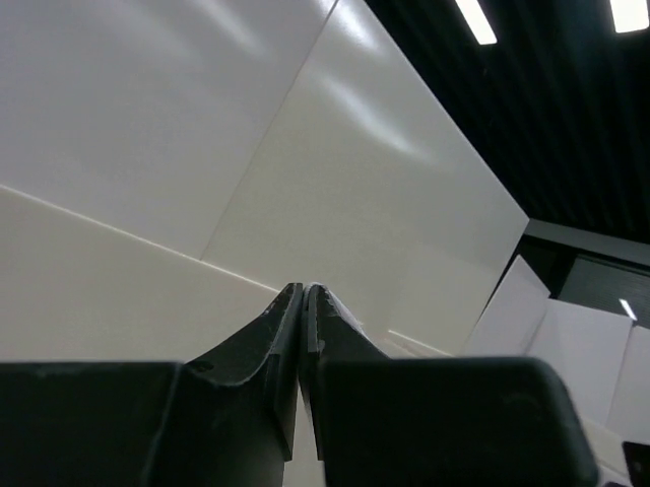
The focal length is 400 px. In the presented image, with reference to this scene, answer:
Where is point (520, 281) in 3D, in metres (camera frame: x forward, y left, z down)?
(1.633, -0.843, 0.134)

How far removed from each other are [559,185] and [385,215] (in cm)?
299.1

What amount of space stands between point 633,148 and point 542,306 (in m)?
1.51

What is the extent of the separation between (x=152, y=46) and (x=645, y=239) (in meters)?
4.24

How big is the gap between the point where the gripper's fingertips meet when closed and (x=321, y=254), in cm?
78.2

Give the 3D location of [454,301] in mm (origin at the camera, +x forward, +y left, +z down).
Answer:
(1353, -470, 180)

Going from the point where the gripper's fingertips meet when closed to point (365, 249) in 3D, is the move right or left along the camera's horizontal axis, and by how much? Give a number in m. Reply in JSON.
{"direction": "right", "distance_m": 0.127}

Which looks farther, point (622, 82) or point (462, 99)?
point (462, 99)

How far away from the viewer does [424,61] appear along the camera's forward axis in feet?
8.98

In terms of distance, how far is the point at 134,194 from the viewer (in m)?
0.65

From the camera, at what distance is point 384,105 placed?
917 mm

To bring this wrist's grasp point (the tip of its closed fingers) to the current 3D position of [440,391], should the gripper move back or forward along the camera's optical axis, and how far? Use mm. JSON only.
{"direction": "back", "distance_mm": 118}

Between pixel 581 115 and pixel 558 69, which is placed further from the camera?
pixel 581 115

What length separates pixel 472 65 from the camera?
100.68 inches

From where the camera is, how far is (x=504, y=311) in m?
1.62

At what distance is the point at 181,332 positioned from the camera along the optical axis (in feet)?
2.52

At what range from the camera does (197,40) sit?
63.8cm

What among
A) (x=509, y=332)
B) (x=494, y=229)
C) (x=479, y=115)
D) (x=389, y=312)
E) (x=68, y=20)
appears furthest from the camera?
(x=479, y=115)

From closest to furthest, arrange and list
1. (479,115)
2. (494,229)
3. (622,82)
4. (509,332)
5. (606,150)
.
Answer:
1. (494,229)
2. (509,332)
3. (622,82)
4. (606,150)
5. (479,115)

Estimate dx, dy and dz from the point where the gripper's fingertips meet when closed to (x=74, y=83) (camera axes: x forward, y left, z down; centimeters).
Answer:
(41.0, 34.2, -25.3)

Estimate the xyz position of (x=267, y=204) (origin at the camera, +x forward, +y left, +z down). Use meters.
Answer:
(0.806, 0.101, -0.091)

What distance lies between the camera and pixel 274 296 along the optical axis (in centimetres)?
88.2

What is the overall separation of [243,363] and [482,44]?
2.76 metres

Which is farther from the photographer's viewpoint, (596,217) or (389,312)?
(596,217)

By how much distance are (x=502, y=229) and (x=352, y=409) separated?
1531 millimetres

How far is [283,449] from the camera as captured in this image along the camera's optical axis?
0.232ft

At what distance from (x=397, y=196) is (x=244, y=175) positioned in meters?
0.44
